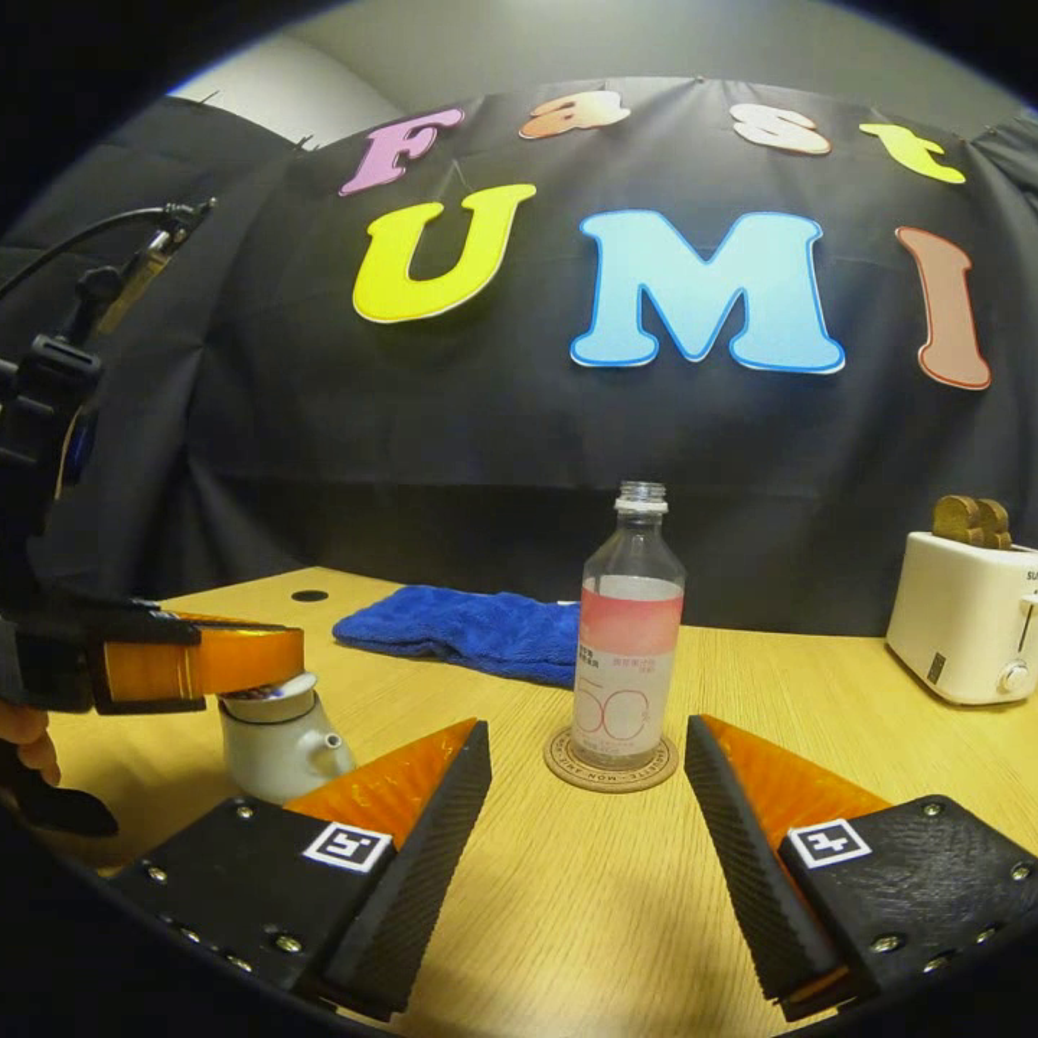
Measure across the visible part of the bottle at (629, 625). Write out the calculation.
Actual size ≈ 5.5 cm
Opposite edges: (578, 622), (677, 629)
Apparent size = √((677 - 578)² + (629 - 622)²) = 99 px
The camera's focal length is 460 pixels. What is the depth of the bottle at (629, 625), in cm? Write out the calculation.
Depth = focal length · actual size / apparent size = 460 · 5.5 / 99 = 25.6 cm
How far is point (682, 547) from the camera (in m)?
0.57
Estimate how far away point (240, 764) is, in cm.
14.9
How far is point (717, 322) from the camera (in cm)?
51.2
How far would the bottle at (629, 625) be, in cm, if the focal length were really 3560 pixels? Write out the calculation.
Depth = focal length · actual size / apparent size = 3560 · 5.5 / 99 = 197.8 cm
